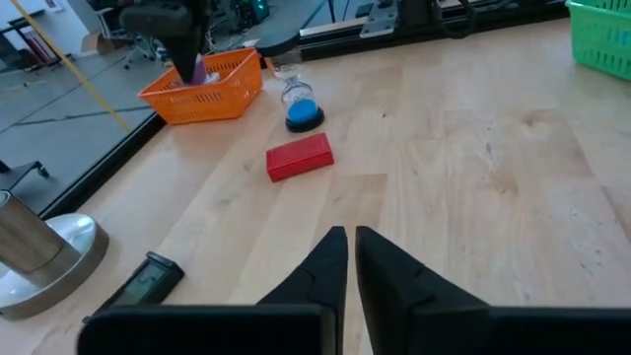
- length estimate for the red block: 6.0 cm
